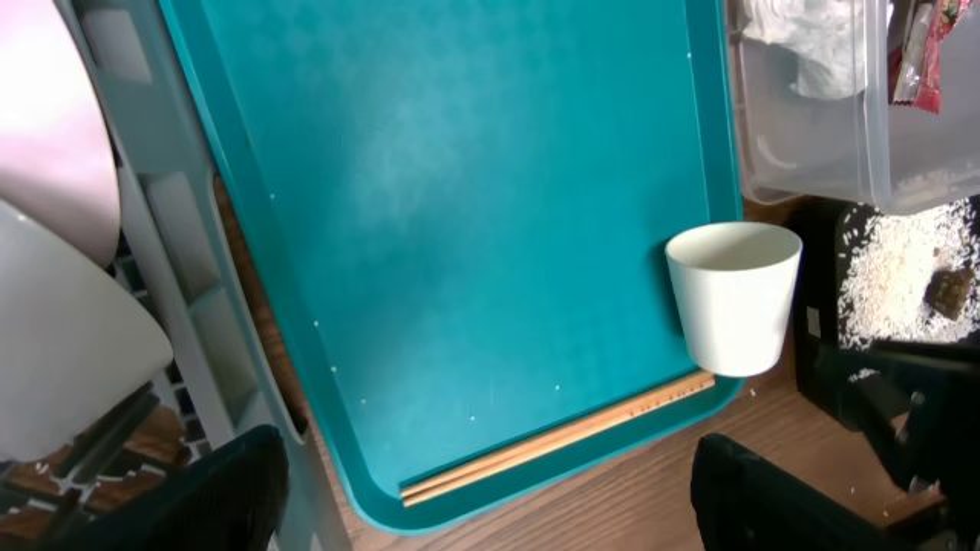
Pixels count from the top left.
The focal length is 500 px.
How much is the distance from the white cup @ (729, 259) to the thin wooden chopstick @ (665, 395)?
11.1cm
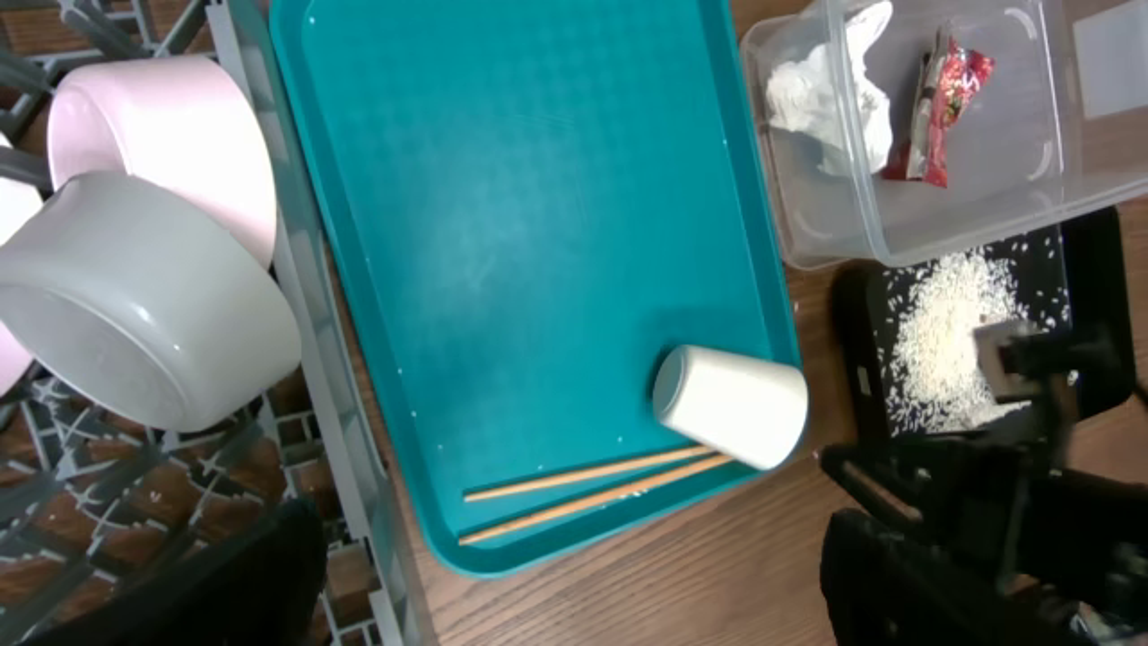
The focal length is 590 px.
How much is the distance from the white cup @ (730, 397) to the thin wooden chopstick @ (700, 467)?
8.9cm
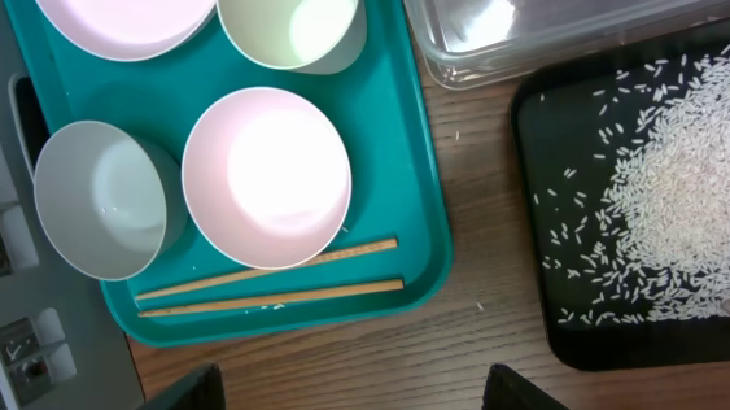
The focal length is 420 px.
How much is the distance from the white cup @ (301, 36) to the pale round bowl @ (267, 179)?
10.5cm
